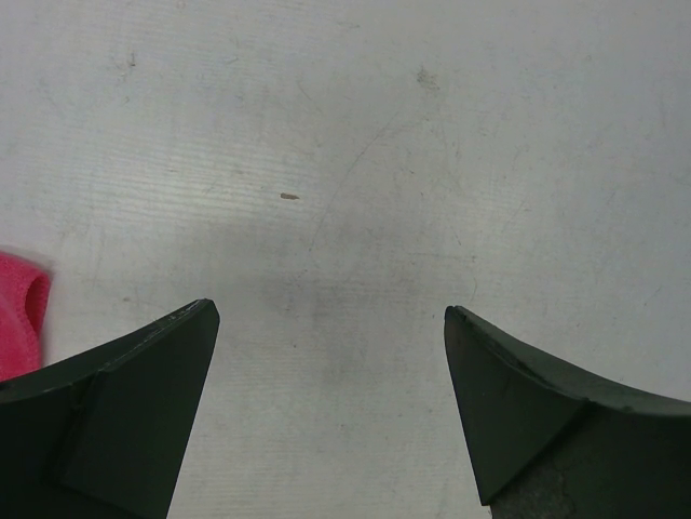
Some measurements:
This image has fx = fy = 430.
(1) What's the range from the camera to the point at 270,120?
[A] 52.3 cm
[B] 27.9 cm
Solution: [B]
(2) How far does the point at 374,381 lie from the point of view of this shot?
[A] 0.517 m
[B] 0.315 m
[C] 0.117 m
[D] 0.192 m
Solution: [B]
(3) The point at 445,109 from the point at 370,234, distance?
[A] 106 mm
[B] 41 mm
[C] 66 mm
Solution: [A]
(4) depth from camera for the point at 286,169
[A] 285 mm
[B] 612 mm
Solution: [A]
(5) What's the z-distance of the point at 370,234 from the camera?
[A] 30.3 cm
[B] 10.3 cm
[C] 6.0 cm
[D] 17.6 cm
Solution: [A]
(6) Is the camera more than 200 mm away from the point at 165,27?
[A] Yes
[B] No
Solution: [A]
